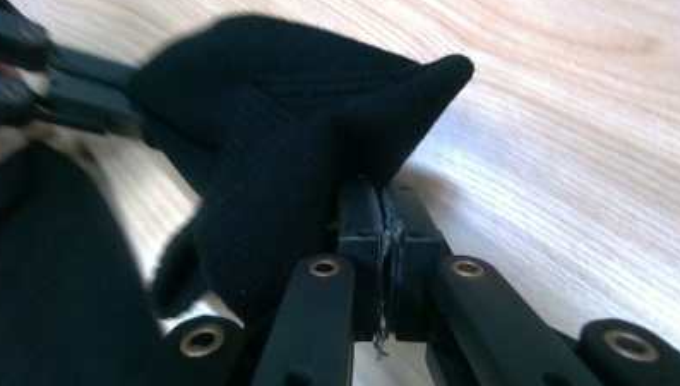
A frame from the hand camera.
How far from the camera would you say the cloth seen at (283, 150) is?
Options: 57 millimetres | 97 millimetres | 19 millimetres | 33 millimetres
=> 97 millimetres
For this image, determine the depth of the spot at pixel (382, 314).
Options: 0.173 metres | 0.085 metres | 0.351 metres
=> 0.085 metres
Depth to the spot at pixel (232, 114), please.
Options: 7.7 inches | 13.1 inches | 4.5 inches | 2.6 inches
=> 4.5 inches
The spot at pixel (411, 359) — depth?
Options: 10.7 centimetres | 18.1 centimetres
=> 10.7 centimetres
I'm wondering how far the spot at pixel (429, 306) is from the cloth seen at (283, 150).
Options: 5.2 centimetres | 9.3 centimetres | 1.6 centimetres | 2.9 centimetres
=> 5.2 centimetres
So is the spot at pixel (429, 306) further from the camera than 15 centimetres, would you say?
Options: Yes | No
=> No
